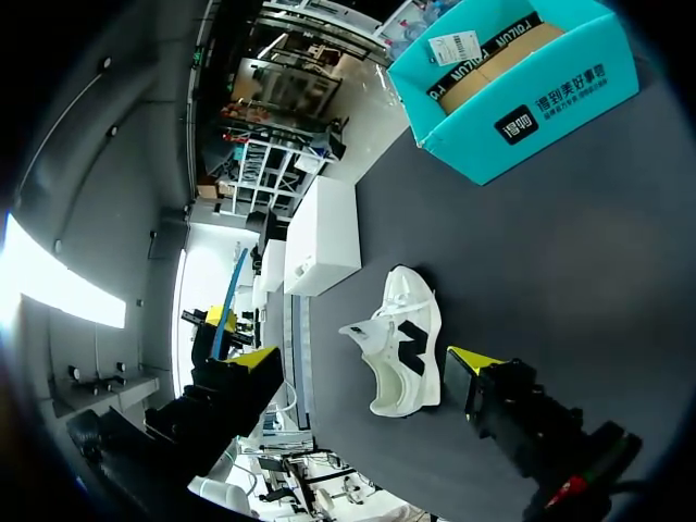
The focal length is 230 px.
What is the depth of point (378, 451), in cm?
47.0
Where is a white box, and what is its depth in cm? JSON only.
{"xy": [322, 249], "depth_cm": 60.2}
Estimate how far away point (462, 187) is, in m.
0.379
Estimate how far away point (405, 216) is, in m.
0.516
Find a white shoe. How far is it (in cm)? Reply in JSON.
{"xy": [397, 339], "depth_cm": 36.7}
